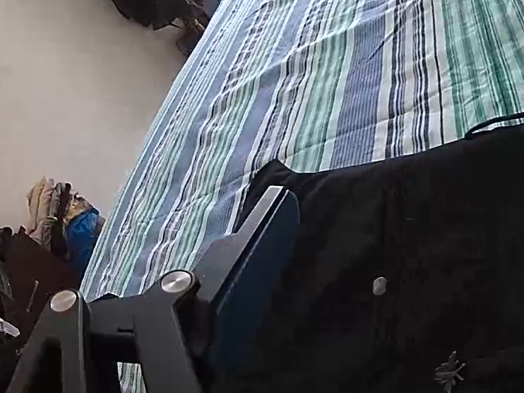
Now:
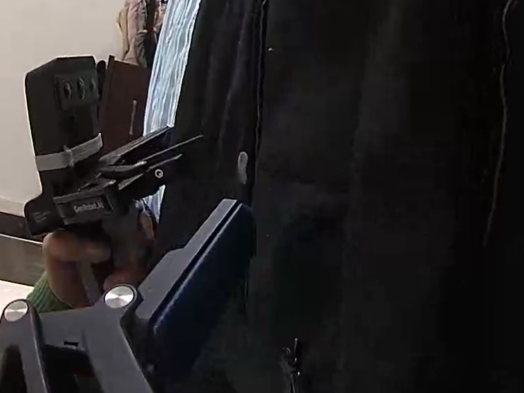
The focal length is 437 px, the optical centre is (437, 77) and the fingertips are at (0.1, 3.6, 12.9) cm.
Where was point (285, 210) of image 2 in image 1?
[436, 300]
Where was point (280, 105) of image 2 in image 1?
[429, 242]
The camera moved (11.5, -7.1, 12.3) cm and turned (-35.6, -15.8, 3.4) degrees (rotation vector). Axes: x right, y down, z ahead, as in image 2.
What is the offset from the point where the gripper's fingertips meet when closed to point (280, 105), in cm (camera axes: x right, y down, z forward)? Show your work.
Same point in image 1: (429, 242)
Lens distortion: small
With the camera's turn undone = (429, 242) rotated by (35.6, 15.8, -3.4) degrees = (556, -44)
Shift in x = 556 - 280 = 276 px
Pixels from centre = 556 - 437 = 119 px
Depth = (focal length * move right - pixels from centre * move ahead) / shift = (437 * 11.5 - 119 * 12.3) / 276 = (5025.5 - 1463.7) / 276 = 3561.8 / 276 = 12.9 cm
Right of the camera: about -4.9 cm
Down from the camera: about 0.9 cm
From the fingertips = (right, down, depth) - fingertips = (-4.9, 0.9, 12.9) - (0.1, 3.6, 12.9) = (-5.0, -2.7, 0.0) cm
Between the fingers? no
